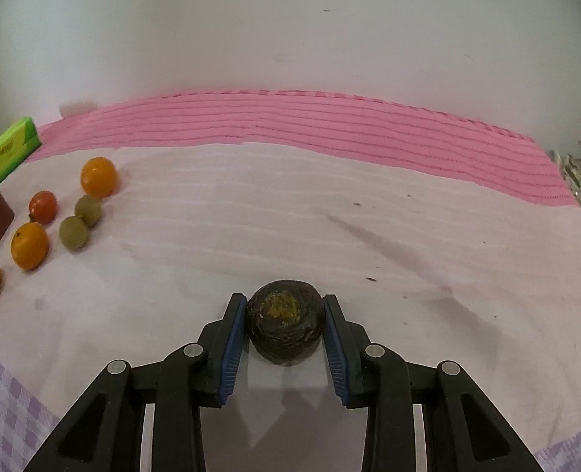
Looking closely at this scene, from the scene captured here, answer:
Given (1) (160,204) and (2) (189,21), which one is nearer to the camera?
(1) (160,204)

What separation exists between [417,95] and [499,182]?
0.167 metres

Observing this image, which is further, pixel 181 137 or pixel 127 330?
pixel 181 137

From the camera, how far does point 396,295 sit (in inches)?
5.28

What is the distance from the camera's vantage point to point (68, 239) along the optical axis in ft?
0.431

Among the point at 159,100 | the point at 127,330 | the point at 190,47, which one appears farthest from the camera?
the point at 159,100

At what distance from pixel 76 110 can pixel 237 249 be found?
1.601 feet

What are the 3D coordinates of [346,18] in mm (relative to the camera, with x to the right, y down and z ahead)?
(71, -267, 231)

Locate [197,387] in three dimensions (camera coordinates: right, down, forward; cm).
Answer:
(-2.7, 4.4, 6.3)

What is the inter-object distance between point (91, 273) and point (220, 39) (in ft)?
1.038

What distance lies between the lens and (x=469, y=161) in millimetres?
231

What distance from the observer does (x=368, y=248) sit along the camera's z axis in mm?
154

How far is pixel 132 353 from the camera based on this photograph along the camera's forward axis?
106 millimetres

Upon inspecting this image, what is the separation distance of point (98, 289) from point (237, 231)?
0.099 m

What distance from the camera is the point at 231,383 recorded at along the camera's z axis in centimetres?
7.6

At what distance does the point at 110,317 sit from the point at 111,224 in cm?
7.7

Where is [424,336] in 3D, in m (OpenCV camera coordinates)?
(0.072, 0.054, 0.118)

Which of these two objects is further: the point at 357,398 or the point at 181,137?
the point at 181,137

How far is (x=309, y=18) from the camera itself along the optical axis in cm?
23.6

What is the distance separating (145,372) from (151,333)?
5.4cm

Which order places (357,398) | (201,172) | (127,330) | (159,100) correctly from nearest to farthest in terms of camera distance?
(357,398)
(127,330)
(201,172)
(159,100)

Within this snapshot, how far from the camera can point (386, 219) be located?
0.170 metres

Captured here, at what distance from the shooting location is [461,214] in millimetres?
179
